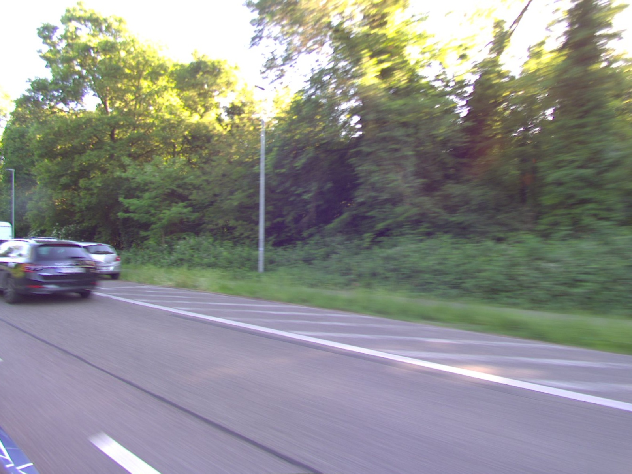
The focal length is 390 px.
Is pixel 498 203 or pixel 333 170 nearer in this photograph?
pixel 498 203

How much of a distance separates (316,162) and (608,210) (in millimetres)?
11809

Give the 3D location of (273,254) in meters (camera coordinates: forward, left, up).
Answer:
(18.87, 2.03, -0.81)

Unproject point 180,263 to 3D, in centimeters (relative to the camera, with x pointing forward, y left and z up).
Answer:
(2167, 754, -144)

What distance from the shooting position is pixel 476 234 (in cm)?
1651

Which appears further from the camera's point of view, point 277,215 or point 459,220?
point 277,215

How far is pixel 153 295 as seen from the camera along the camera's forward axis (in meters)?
11.9

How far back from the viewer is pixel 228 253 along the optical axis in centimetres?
2030

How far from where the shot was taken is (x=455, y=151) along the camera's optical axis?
85.5ft

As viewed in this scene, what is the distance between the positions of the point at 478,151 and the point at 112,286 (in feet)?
79.2

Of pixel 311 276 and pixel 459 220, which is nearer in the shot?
pixel 311 276

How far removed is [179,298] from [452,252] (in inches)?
355

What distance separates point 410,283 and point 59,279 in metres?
10.1

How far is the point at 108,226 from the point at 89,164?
625 cm

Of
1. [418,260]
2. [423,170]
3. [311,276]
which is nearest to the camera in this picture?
[418,260]

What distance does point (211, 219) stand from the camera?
26.1m

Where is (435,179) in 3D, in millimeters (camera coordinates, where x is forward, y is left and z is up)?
(19352, -5805, 2746)

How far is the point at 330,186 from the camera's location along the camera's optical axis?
21043 mm

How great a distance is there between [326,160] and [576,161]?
9.89 metres

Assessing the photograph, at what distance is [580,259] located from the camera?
10.6 metres

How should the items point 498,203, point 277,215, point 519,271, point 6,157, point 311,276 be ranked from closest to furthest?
point 519,271 < point 311,276 < point 498,203 < point 277,215 < point 6,157

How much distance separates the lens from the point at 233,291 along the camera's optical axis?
498 inches

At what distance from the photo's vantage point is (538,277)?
1076 cm
